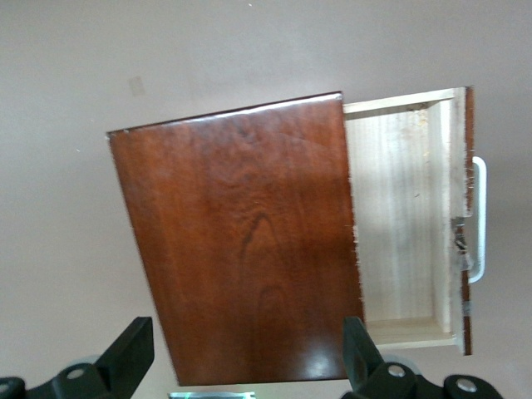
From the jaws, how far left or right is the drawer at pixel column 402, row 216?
7.4in to the right
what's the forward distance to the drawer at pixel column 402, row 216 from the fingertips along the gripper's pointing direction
about 10.5in
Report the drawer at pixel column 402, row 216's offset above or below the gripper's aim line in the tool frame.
0.8in up
